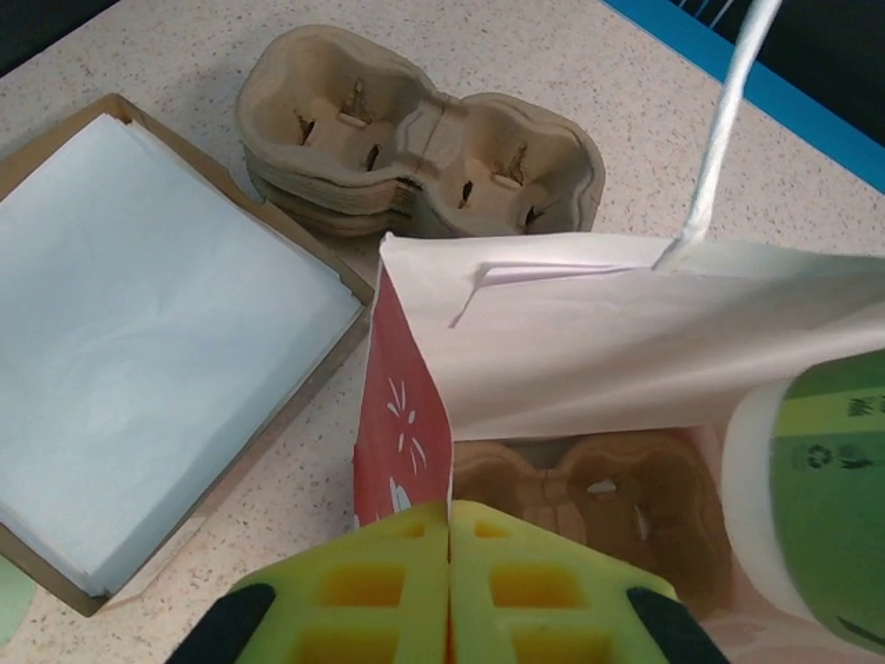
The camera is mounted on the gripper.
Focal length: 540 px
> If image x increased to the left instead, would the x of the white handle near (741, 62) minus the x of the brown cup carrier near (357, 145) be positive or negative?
Negative
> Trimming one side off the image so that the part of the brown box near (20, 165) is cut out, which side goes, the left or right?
Left
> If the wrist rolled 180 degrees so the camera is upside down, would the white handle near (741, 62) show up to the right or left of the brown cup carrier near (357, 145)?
Left
